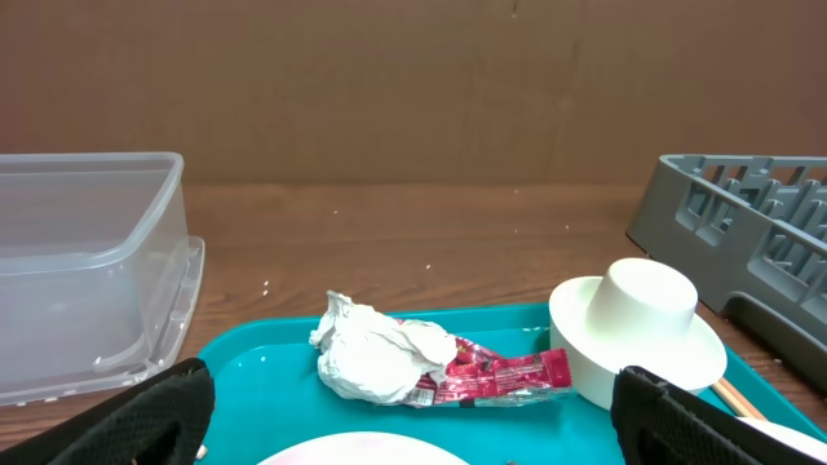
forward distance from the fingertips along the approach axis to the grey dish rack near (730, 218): 0.30 m.
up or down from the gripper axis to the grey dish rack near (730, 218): Down.
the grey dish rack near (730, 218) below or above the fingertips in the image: Above.
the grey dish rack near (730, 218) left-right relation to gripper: Right.
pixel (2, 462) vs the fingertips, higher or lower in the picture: Lower.
